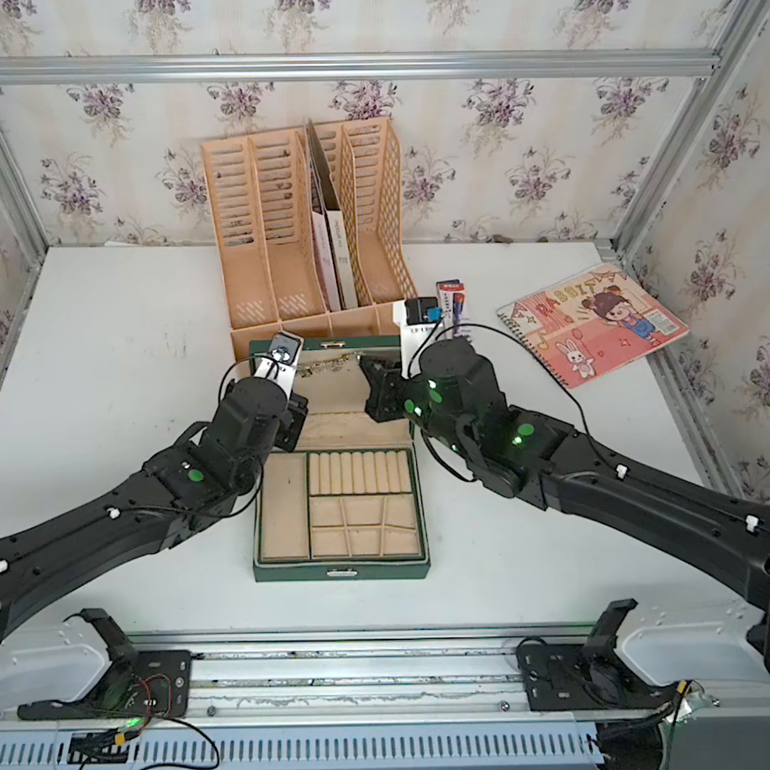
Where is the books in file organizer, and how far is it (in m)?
(334, 225), 0.868 m
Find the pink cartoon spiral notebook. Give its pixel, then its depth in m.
(590, 326), 1.103 m
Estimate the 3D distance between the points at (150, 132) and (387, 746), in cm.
97.3
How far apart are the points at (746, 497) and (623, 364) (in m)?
0.260
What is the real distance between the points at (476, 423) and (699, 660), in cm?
28.4
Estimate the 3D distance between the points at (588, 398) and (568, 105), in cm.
50.0
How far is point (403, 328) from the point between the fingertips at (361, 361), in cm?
10.9
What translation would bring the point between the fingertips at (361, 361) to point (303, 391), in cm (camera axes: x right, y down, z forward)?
-7.6, 5.0, 7.3
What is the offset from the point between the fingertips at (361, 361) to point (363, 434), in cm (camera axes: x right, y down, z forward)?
1.2, 11.9, 11.3
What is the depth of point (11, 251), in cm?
117.4
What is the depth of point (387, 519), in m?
0.832
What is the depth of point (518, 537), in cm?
86.0
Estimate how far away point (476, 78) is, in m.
1.029
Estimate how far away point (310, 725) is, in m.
0.726
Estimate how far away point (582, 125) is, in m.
1.089
